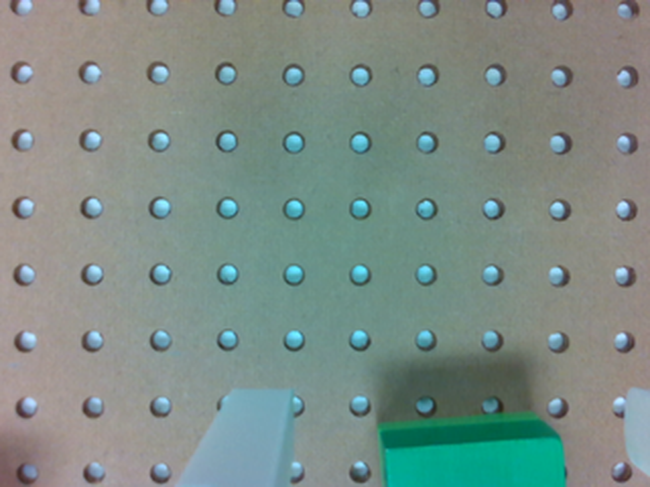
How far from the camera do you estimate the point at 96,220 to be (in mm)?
228

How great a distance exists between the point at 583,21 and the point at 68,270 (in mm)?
209

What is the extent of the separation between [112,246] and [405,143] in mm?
113

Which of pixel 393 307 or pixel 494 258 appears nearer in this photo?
pixel 393 307

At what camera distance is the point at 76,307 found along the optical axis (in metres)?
0.228

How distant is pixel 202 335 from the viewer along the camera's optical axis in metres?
0.229

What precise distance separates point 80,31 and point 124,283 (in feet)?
0.303

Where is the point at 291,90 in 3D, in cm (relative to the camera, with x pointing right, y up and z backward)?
(-1.3, 5.6, -22.8)

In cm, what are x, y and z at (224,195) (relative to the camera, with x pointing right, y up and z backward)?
(-3.7, 1.7, -22.8)

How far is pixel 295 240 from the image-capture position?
22.8cm

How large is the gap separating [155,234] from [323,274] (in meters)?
0.063

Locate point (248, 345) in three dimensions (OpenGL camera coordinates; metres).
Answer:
(-0.029, -0.038, -0.229)

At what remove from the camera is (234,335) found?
0.230 m

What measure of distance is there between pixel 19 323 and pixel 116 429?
0.052 metres

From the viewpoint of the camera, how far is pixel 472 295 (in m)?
0.230

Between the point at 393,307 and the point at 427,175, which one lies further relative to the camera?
the point at 427,175

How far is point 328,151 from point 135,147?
7.0 cm

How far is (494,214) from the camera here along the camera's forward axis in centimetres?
23.2

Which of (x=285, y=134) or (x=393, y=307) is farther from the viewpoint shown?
(x=285, y=134)

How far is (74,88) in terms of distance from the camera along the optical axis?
0.746 ft

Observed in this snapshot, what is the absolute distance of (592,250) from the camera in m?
0.231
